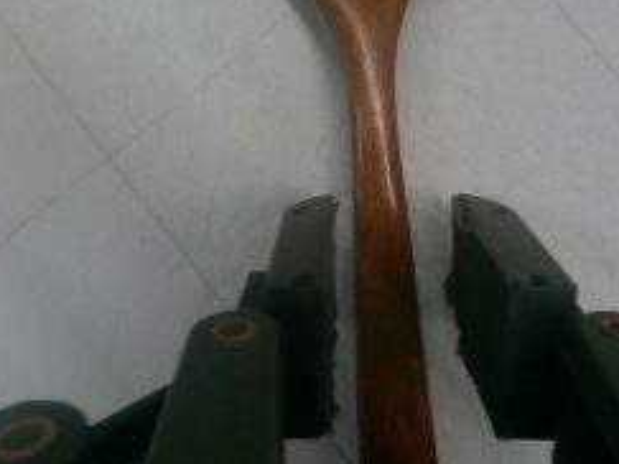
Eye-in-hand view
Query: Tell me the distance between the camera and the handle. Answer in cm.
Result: Approx. 9.1 cm.
